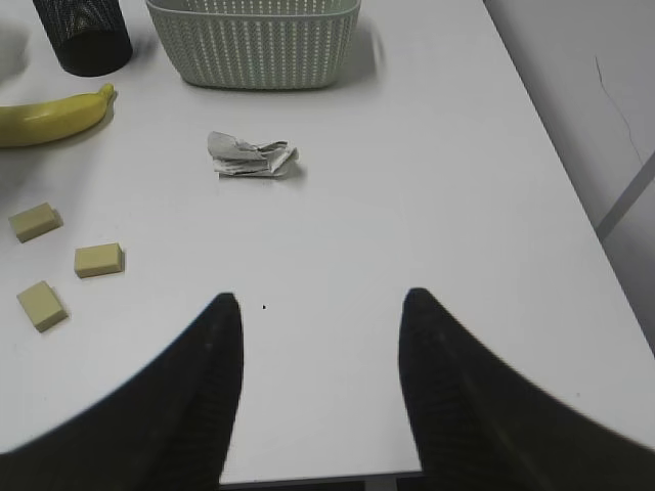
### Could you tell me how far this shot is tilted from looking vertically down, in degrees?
35

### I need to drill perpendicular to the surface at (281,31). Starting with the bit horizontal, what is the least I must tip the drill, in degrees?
2

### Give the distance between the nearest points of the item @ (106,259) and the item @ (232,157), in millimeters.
106

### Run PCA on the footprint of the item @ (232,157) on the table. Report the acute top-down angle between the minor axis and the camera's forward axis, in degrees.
2

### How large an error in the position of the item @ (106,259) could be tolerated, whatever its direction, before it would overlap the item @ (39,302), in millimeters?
19

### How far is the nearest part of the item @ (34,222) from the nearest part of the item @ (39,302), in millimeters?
52

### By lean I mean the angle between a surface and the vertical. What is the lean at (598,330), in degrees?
90

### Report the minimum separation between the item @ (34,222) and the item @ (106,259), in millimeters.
39

